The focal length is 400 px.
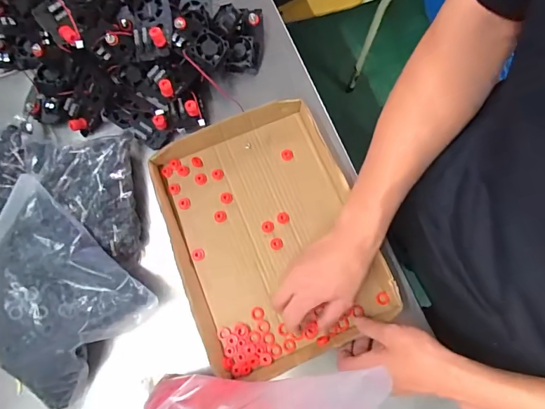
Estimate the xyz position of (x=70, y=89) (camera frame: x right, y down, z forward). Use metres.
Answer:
(-0.293, -0.166, 0.574)

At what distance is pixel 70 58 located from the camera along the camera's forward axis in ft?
1.782

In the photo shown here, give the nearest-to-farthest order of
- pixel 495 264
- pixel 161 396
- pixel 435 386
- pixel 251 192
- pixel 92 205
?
pixel 495 264 → pixel 435 386 → pixel 161 396 → pixel 92 205 → pixel 251 192

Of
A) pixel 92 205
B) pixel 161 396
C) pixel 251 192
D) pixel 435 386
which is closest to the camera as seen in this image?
pixel 435 386

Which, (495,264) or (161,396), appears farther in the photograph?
(161,396)

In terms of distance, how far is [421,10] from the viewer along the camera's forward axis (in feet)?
4.774

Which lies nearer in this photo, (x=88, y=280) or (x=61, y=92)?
(x=88, y=280)

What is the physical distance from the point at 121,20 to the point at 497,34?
0.469m

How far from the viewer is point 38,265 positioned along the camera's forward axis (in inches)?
17.55

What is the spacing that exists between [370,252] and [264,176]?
0.206 metres

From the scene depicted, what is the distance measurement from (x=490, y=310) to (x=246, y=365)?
11.12 inches

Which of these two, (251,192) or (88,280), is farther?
(251,192)

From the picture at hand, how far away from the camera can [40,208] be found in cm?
45.6

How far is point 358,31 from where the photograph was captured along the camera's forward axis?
148.8cm

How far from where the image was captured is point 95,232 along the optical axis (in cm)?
48.8

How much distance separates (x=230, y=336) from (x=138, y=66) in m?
0.385

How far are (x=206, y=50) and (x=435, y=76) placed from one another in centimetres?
31.6

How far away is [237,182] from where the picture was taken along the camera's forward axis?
21.86 inches

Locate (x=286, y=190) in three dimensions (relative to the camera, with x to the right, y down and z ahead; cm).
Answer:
(2.0, -2.1, 56.6)

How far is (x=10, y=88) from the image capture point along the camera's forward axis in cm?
60.5

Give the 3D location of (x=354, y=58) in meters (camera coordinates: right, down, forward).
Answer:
(0.325, -0.579, 1.574)

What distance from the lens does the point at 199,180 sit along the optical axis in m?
0.548

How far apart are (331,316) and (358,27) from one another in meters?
1.305
